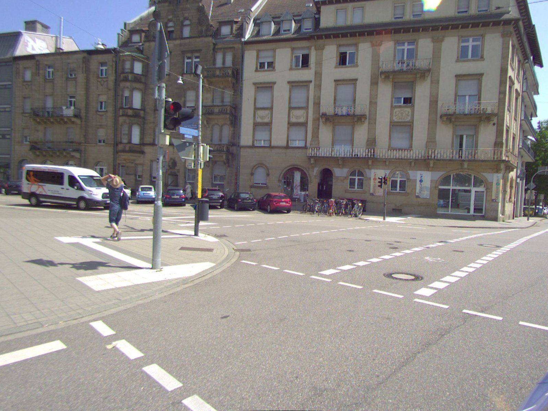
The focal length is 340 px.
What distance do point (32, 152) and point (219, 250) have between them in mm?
41379

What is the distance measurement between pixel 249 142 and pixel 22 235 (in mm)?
25229

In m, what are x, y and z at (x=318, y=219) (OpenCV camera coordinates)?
(2.90, 0.83, 21.78)

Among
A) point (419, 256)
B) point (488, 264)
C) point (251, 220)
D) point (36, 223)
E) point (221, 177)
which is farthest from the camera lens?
point (221, 177)

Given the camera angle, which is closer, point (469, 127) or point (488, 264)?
point (488, 264)

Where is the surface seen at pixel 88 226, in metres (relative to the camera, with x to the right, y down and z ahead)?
(-6.36, 0.71, 11.96)

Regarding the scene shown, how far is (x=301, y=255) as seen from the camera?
28.9ft

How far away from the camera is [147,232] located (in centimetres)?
1193

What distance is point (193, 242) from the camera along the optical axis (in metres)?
10.5

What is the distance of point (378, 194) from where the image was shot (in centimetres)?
2947

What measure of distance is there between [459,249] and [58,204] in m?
21.2

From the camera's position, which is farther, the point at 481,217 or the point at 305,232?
the point at 481,217

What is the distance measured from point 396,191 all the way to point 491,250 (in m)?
19.4

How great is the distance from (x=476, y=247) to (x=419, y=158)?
18704 millimetres

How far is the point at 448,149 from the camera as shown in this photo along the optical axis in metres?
27.7

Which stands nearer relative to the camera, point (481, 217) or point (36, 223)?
point (36, 223)

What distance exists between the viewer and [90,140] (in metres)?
39.1

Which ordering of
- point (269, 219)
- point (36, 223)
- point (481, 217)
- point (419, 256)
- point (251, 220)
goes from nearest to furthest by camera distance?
point (419, 256) → point (36, 223) → point (251, 220) → point (269, 219) → point (481, 217)

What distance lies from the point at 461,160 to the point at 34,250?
2824 cm

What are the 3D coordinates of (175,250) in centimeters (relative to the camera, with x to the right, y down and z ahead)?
(-251, 110, 880)

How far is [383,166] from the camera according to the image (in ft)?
96.1

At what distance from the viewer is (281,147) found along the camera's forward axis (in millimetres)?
32142

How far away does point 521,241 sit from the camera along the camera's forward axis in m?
13.2
